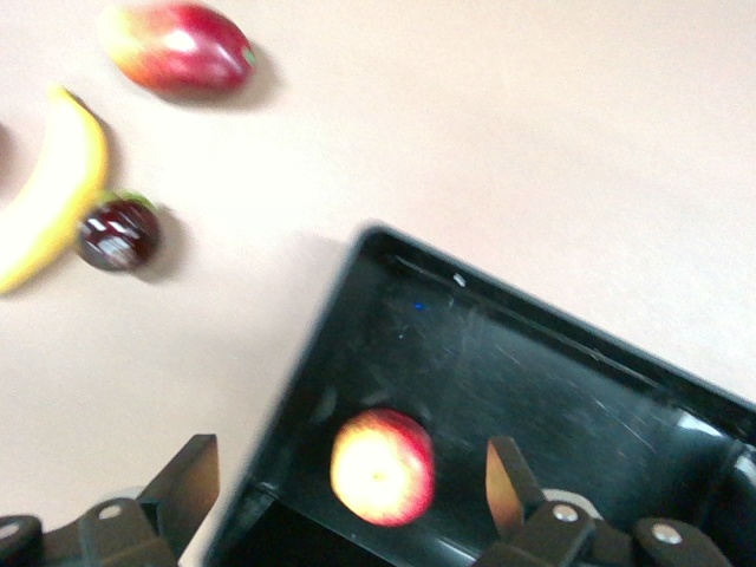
1. the move, not forward, that aims the claw at the banana?
25.7 cm left; 12.4 cm up
2. How far does the apple @ (x=382, y=457) sit to either side of the jaws?
1.0 cm right
3. How far should I advance the hand so its fingertips are level with the banana?
around 22.5 cm
